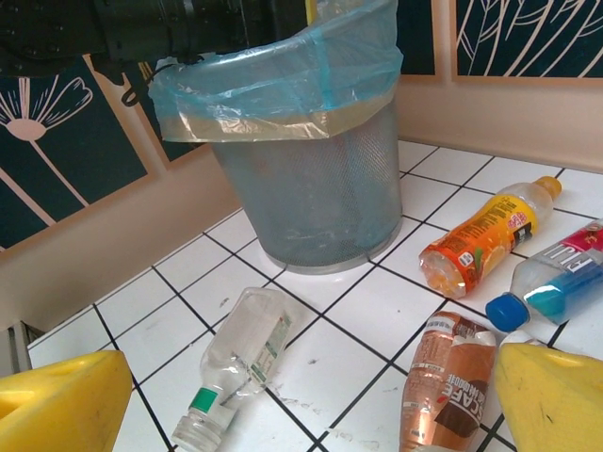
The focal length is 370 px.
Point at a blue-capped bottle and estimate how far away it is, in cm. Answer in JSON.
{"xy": [556, 282], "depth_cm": 32.3}
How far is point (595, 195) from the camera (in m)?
0.47
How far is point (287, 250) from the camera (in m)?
0.48
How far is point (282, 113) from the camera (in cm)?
33.2
